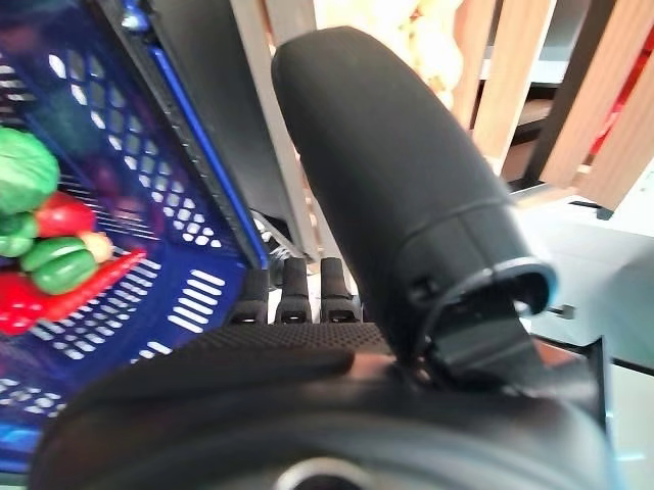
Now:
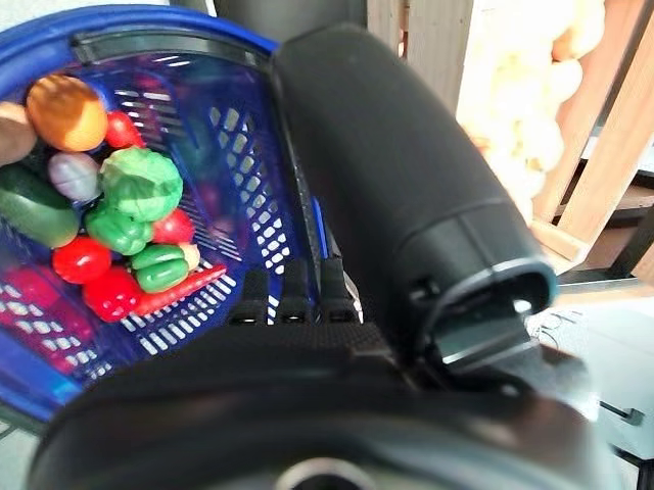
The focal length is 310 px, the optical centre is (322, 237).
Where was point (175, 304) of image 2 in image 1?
[93, 302]
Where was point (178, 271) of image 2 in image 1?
[82, 264]
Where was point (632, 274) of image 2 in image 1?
[540, 180]
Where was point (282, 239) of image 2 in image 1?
[190, 205]
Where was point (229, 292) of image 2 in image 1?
[155, 276]
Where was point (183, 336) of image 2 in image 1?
[111, 333]
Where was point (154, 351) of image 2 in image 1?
[80, 356]
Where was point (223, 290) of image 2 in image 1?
[147, 276]
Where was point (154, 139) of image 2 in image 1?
[5, 112]
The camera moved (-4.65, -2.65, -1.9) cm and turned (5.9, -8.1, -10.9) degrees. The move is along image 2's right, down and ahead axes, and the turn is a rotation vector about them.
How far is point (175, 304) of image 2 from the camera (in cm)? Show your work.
Same point in image 1: (93, 302)
Lens distortion: small
Corrected for the turn = (93, 302) rotated by (-5.9, 8.1, 10.9) degrees = (141, 291)
Shift in x = 141 − 175 = -34 px
Pixels from centre = 141 − 322 = -181 px
Depth = (focal length × move right − pixels from centre × move ahead) ÷ shift = (310 × (-4.65) − (-181) × (-1.9)) ÷ (-34) = (-1441.5 − 343.9) ÷ (-34) = -1785.4 ÷ (-34) = 52.5 cm
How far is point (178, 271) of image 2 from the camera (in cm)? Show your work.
Same point in image 1: (82, 264)
Lens distortion: small
Corrected for the turn = (82, 264) rotated by (-5.9, 8.1, 10.9) degrees = (141, 254)
Shift in x = 141 − 178 = -37 px
Pixels from centre = 141 − 322 = -181 px
Depth = (focal length × move right − pixels from centre × move ahead) ÷ shift = (310 × (-4.65) − (-181) × (-1.9)) ÷ (-37) = (-1441.5 − 343.9) ÷ (-37) = -1785.4 ÷ (-37) = 48.3 cm
